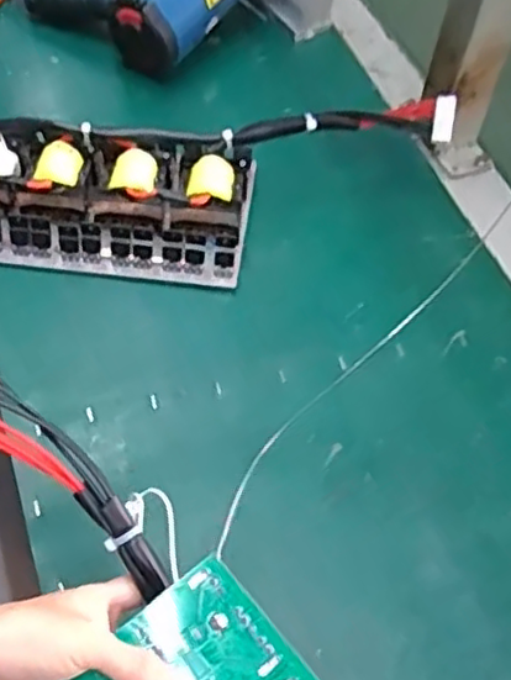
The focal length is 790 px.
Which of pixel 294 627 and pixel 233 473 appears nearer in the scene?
pixel 294 627

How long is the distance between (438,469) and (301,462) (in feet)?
0.293

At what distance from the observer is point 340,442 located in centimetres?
53.8

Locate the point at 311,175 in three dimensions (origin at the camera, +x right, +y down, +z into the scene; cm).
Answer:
(4.6, -13.9, 70.1)

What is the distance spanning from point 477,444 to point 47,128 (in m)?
0.402

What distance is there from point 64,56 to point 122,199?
0.799 ft

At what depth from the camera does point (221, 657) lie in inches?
14.13

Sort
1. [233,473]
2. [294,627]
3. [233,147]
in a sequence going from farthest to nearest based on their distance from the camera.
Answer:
[233,147], [233,473], [294,627]

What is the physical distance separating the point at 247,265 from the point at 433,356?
0.156m

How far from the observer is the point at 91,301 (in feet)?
1.971

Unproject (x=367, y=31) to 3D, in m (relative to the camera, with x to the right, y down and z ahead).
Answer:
(0.108, -0.306, 0.837)

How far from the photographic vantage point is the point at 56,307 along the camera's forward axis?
1.970 ft

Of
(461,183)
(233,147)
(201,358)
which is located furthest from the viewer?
(461,183)

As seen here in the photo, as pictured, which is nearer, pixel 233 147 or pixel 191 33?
pixel 233 147

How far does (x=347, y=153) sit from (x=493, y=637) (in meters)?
0.420

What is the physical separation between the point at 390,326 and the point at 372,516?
0.154 metres

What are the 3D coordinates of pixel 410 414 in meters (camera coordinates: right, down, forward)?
(0.105, 0.052, 0.556)

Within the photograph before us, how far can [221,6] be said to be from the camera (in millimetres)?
752

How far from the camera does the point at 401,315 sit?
0.601m

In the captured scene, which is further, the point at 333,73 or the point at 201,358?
the point at 333,73

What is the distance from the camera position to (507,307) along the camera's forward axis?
0.618 m

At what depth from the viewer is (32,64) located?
30.70 inches

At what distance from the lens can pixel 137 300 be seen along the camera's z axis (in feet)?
1.978
